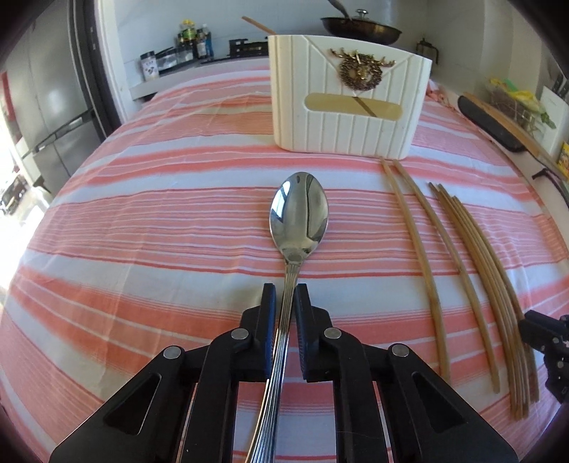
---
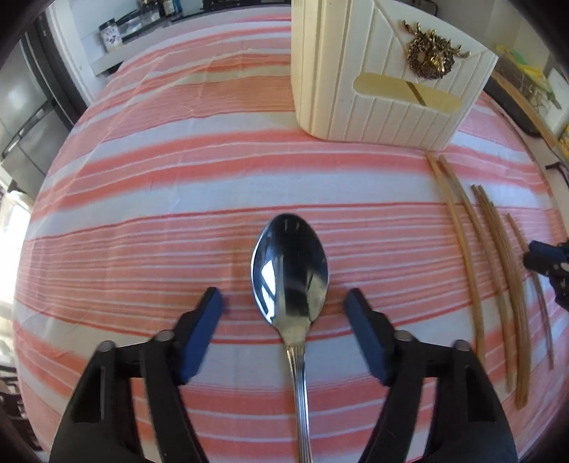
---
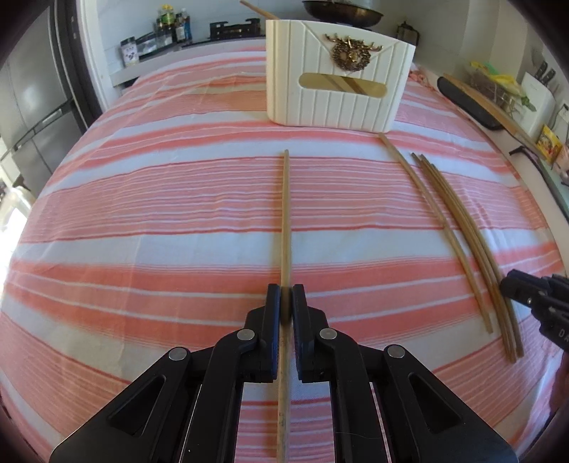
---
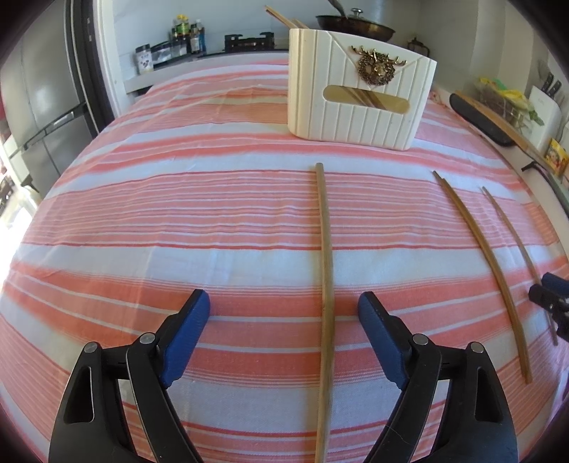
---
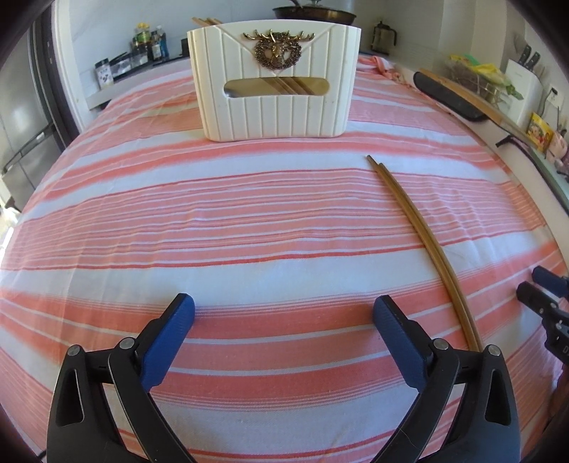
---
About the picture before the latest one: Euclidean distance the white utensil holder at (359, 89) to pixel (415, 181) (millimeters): 107
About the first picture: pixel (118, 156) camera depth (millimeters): 248
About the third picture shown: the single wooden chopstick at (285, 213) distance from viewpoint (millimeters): 154
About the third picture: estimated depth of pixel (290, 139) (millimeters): 207
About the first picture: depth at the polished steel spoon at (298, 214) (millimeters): 149
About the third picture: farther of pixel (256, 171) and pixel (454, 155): pixel (454, 155)
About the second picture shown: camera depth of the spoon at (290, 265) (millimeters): 101
